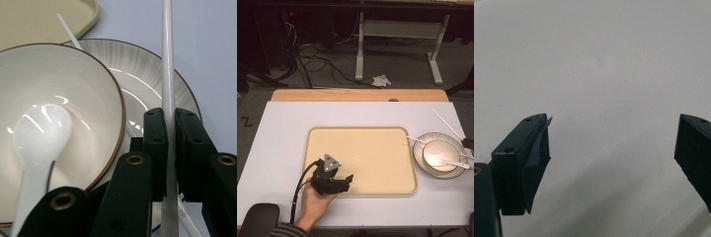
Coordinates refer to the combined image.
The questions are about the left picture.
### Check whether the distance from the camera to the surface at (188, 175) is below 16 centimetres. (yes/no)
Yes.

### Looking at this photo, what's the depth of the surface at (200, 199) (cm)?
Approx. 7.8 centimetres.

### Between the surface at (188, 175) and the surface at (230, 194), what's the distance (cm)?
Approx. 2.4 centimetres.

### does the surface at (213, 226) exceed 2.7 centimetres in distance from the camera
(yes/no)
Yes.

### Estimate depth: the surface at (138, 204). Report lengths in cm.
Approx. 5.5 centimetres.

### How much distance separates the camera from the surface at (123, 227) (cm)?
Approx. 5.0 centimetres.

